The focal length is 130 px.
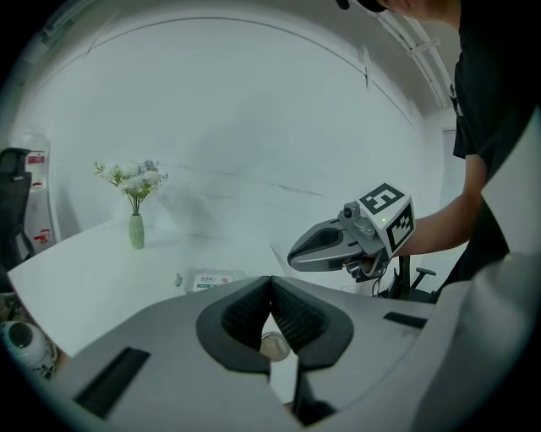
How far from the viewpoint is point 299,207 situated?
70.6cm

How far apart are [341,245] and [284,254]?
0.618 m

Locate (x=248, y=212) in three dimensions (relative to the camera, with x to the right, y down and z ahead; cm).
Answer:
(-11.6, -2.1, 64.8)

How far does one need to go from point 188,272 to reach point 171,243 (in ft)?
0.914

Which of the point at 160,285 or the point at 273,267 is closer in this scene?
the point at 160,285

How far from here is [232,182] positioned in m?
0.594

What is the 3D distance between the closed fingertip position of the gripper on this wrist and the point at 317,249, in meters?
0.095

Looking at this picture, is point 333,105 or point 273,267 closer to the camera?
point 273,267

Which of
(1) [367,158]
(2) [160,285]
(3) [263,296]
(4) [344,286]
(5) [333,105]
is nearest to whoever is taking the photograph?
(3) [263,296]

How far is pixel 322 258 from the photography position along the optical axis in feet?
0.539

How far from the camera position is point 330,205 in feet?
2.465

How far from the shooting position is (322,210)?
2.449 ft

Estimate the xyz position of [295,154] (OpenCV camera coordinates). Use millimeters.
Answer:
(126, -324, 627)

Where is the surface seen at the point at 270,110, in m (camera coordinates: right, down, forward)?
(-0.003, -0.534, 0.537)

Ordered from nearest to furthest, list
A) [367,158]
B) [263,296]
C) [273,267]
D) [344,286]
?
[263,296], [273,267], [367,158], [344,286]

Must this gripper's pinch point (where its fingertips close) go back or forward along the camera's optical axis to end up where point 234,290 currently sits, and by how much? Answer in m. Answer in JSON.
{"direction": "back", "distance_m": 0.034}

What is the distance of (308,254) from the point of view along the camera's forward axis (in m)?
0.181

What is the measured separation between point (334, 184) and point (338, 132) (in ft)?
1.065

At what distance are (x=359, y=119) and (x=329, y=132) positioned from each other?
0.326 meters

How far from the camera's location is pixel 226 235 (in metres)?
0.648

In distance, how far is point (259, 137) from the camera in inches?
22.19

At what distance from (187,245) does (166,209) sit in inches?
9.08

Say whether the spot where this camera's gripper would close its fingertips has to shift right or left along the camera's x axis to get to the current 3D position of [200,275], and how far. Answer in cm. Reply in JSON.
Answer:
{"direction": "left", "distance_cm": 19.8}

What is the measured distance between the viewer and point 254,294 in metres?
0.081

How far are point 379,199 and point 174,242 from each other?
694 mm

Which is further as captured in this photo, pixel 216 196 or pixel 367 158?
pixel 367 158

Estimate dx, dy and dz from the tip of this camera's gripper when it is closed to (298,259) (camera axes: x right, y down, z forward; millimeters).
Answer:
(32, 10, 69)
